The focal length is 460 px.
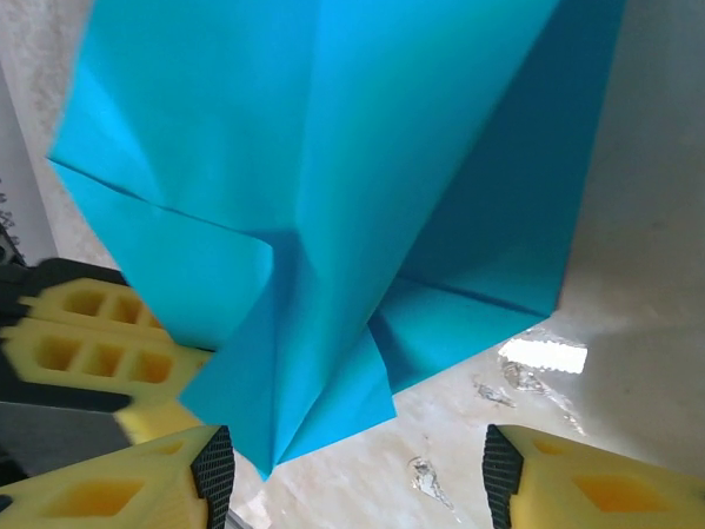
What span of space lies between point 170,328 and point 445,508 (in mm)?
99

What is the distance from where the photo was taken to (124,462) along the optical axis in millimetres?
74

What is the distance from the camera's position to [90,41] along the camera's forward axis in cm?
8.4

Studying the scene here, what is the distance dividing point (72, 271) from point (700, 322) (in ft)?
0.523

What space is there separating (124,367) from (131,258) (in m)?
0.033

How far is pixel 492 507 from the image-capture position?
0.088 meters

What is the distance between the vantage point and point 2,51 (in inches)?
22.22

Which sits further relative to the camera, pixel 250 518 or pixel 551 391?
pixel 250 518

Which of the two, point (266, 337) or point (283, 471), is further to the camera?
point (283, 471)

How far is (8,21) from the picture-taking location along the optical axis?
18.95 inches

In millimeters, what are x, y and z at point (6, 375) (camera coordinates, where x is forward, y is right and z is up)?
(111, -83, -27)

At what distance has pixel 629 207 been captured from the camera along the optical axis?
8.2 centimetres

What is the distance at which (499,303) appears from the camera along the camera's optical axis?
0.105 metres

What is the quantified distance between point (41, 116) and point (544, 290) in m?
0.551

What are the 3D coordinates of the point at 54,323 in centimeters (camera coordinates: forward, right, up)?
(12.6, -8.2, -1.6)

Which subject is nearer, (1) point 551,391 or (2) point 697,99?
(2) point 697,99

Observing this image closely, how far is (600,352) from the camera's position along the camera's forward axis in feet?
0.301

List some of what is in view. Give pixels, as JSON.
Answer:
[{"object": "sheet", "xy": [333, 161]}]
